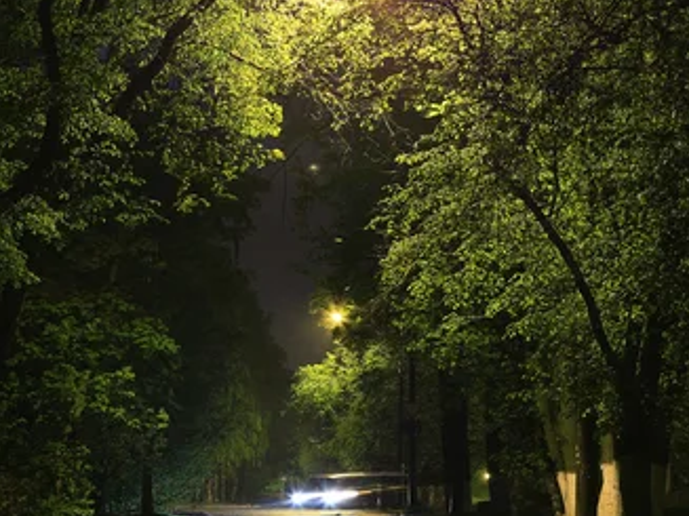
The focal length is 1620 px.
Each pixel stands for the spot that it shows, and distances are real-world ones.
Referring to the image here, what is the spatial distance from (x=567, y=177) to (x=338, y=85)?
4.32 metres

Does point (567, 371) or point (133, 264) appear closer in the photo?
point (567, 371)

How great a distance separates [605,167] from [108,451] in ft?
101

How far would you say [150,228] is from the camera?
57521 millimetres

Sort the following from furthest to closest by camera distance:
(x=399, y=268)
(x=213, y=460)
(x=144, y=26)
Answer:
(x=213, y=460)
(x=399, y=268)
(x=144, y=26)

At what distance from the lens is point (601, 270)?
29.0m

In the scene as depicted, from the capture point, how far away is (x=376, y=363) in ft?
202

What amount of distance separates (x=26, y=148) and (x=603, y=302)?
45.6 feet

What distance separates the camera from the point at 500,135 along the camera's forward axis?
21725 millimetres

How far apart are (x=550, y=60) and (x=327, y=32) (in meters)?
4.51

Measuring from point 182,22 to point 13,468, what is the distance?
47.2 ft

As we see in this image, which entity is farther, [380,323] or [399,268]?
[380,323]

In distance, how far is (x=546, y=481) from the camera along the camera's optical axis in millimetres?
48473

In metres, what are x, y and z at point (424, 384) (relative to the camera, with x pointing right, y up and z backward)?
(3.60, -5.69, -72.85)

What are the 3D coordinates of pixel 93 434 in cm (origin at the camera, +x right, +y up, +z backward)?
(-819, -578, -5279)

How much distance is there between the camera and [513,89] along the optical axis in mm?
20096

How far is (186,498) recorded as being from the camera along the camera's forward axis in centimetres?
7173

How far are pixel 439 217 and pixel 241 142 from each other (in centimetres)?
405

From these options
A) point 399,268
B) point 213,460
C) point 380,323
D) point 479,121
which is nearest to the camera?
point 479,121

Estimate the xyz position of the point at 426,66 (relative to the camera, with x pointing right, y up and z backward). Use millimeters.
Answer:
(1535, 3584, -30186)

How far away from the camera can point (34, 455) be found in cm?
3823

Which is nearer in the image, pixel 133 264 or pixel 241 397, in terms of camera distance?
pixel 133 264

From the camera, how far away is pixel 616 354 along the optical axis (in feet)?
98.8
